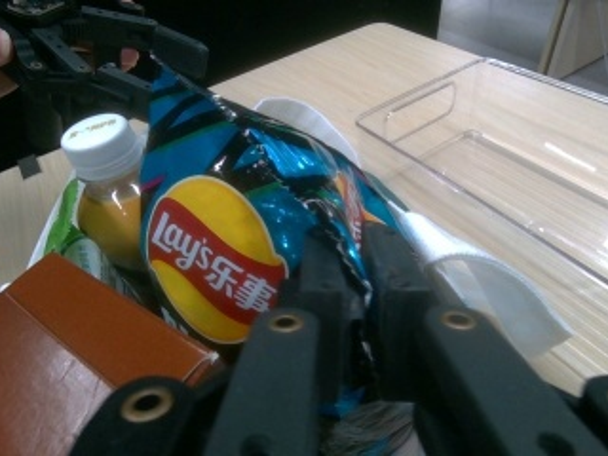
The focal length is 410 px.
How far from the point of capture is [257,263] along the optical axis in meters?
0.109

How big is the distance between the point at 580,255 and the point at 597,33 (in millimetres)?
1651

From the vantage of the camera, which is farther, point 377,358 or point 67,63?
point 67,63

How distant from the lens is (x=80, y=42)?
0.282 m

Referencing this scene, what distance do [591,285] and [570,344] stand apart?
0.054 metres

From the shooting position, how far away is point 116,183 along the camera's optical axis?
18.8 centimetres

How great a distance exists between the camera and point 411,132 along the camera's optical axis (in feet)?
1.413

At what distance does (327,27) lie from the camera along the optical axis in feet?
4.790

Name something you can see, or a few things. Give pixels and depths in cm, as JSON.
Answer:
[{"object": "chip bag", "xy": [223, 255], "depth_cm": 11.5}]

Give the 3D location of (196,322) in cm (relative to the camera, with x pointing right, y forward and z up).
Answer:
(-3.3, 12.8, -2.9)

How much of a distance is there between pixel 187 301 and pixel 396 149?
21.4 centimetres

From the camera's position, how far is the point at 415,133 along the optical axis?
17.01 inches

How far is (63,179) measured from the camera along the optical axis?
459mm

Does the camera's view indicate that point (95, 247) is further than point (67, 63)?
No

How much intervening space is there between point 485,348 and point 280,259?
54mm

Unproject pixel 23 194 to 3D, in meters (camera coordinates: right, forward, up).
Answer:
(-0.301, 0.447, 0.036)

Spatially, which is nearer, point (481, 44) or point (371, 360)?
point (371, 360)

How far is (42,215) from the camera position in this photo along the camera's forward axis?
1.373 feet
